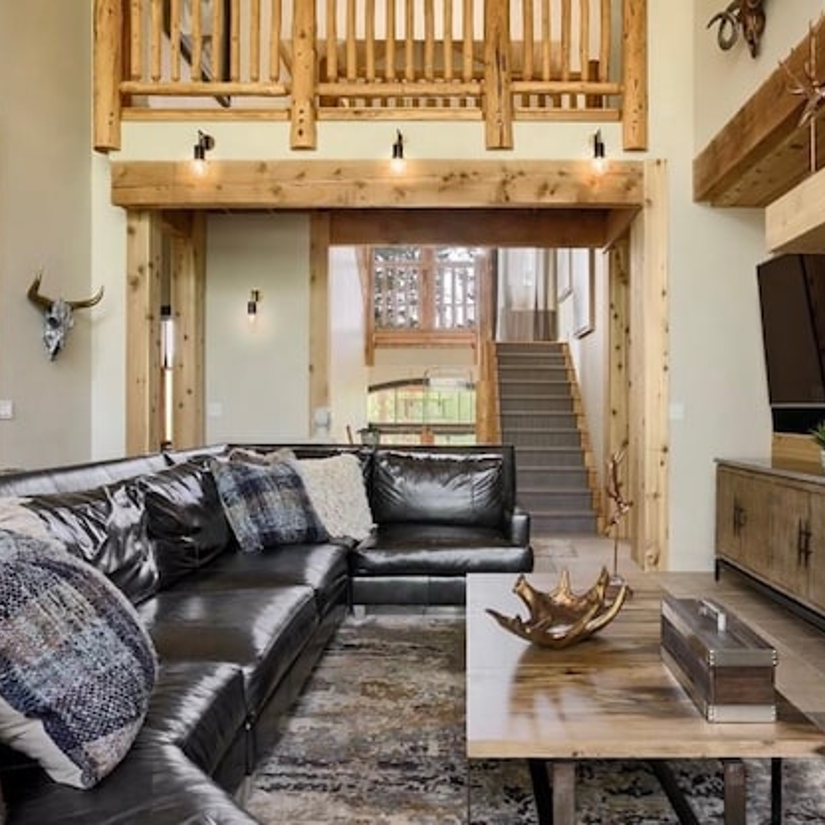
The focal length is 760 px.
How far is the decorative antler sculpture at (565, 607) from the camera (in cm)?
205.3
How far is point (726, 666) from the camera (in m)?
1.567
